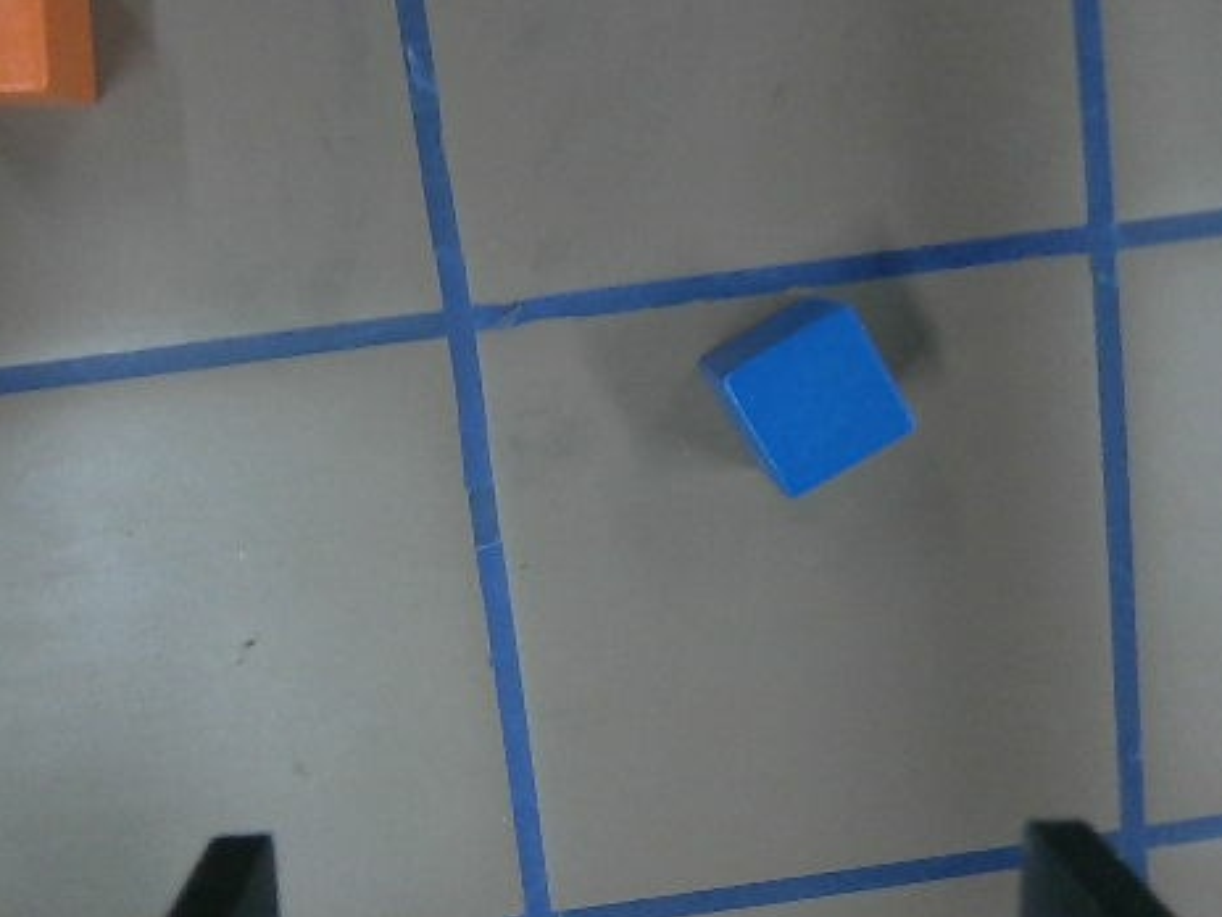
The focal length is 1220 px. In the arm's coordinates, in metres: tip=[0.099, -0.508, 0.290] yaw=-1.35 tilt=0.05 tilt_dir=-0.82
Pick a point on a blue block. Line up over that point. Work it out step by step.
Blue block: at (804, 386)
Where the gripper would land: (552, 502)
Gap right in the picture: about 0.081 m
Gap up in the picture: about 0.044 m
Picture right, in the arm's axes = (cos(yaw), sin(yaw)) = (cos(-1.35), sin(-1.35)) = (0.219, -0.976)
Picture up, in the arm's axes = (-sin(yaw), cos(yaw)) = (0.976, 0.219)
Move = gap right * picture right + gap up * picture up = 0.081 * (0.219, -0.976) + 0.044 * (0.976, 0.219) = (0.061, -0.069) m
New position = tip + move = (0.099, -0.508) + (0.061, -0.069) = (0.160, -0.577) m
Distance to move = sqrt(0.061^2 + (-0.069)^2) = 0.092 m
Lined up to begin with (within 0.02 m)? 0.092 >= 0.02, so no
